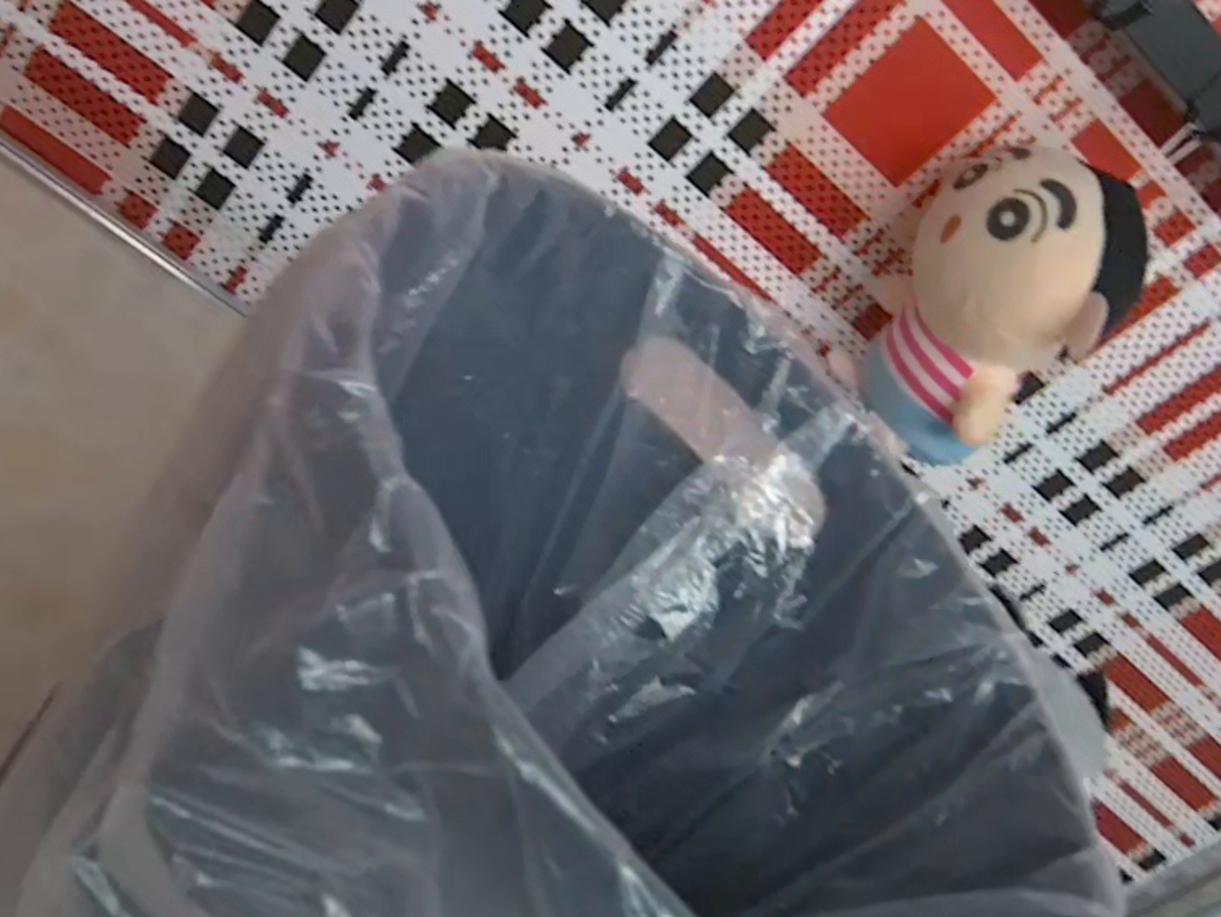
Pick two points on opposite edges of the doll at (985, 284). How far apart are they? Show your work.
True size ≈ 9.9 cm
Edges: (919, 218), (1059, 357)
Size in the image = √((1059 − 919)² + (357 − 218)²) = 197 px
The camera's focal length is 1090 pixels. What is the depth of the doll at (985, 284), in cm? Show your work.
Depth = focal length × true size ÷ size in the image = 1090 × 9.9 ÷ 197 = 54.8 cm
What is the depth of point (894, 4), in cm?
58.7
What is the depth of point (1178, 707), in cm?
87.3
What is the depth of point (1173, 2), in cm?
53.2
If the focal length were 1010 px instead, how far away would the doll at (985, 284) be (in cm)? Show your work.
Depth = focal length × true size ÷ size in the image = 1010 × 9.9 ÷ 197 = 50.8 cm
